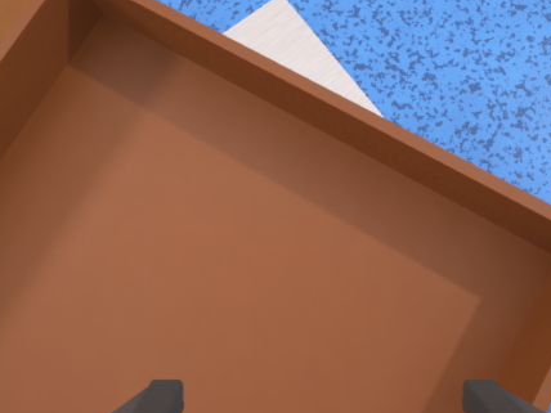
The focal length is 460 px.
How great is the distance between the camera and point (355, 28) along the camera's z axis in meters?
0.25

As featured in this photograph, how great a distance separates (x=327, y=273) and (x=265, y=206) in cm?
4.6

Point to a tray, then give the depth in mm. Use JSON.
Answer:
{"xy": [202, 250], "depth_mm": 230}

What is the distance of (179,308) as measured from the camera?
22.6 cm

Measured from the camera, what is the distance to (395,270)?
0.725ft

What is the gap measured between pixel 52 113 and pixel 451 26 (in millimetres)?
222

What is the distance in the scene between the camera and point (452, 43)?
0.24 m

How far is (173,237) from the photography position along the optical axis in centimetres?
23.3

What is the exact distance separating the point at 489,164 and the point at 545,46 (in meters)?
0.07

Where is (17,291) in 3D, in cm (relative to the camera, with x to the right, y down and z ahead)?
(-13.2, 4.3, 23.3)

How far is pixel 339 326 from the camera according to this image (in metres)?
0.22

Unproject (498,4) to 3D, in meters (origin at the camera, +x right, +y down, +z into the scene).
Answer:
(0.121, -0.109, 0.247)

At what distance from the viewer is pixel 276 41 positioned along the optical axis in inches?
9.90

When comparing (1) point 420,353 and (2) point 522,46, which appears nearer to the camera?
(1) point 420,353

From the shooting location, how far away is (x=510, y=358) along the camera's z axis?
0.677 ft

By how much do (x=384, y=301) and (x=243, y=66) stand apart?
131mm

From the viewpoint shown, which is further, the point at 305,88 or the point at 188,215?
the point at 188,215
